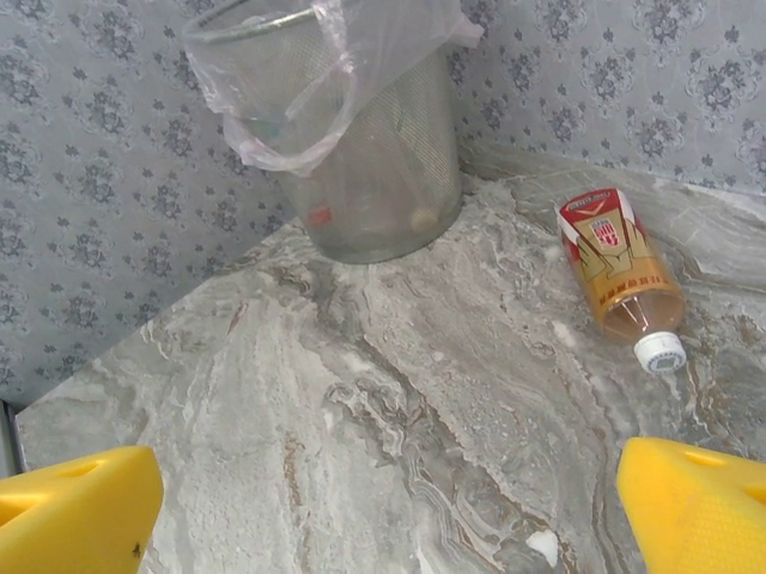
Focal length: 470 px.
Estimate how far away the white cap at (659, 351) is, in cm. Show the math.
Real size ≈ 3.2 cm
Opposite edges: (652, 333), (667, 372)
Size in the image = √((667 - 652)² + (372 - 333)²) = 42 px
Distance from the camera = focal length · real size / size in the image = 470 · 3.2 / 42 = 35.8 cm
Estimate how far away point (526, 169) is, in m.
0.623
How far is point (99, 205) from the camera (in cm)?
58.6
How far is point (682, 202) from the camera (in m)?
0.491
